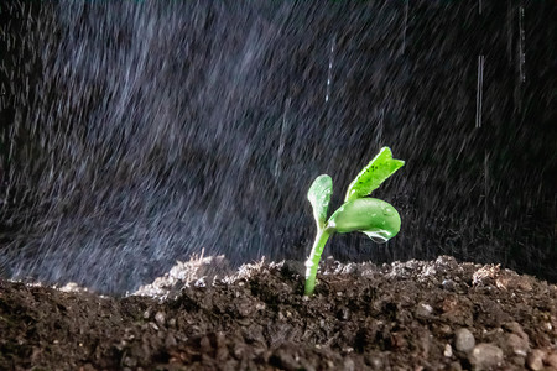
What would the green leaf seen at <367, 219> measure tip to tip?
1 in
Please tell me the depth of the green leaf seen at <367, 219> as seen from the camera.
12 in
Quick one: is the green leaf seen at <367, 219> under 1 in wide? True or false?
true
